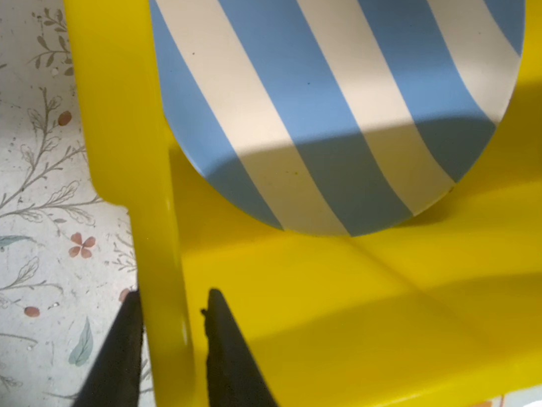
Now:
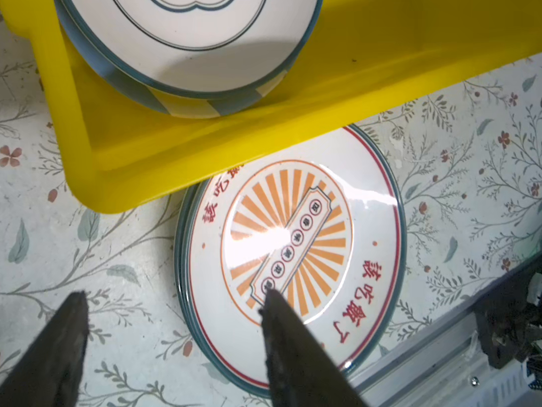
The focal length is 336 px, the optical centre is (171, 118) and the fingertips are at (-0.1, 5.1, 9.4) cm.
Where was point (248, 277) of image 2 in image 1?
out of view
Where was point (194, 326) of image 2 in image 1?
out of view
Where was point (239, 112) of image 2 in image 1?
[380, 236]
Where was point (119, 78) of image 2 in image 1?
[226, 181]
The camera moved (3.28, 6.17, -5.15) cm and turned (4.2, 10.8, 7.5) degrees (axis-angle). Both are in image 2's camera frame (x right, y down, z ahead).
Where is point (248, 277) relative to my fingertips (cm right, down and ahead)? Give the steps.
Same point in image 1: out of view, so can't triangulate
Depth ≈ 25.4 cm
Right of the camera ≈ 5.9 cm
Down from the camera ≈ 11.3 cm
Offset = (right, down, depth) - fingertips = (5.9, 11.3, 25.4) - (-0.1, 5.1, 9.4) = (6.0, 6.2, 16.0) cm
Between the fingers? no
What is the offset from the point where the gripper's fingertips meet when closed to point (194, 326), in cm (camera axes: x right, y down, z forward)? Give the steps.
Same point in image 1: out of view, so can't triangulate
Depth ≈ 22.1 cm
Right of the camera ≈ 1.5 cm
Down from the camera ≈ 12.8 cm
Offset = (right, down, depth) - fingertips = (1.5, 12.8, 22.1) - (-0.1, 5.1, 9.4) = (1.6, 7.7, 12.7) cm
Between the fingers? no
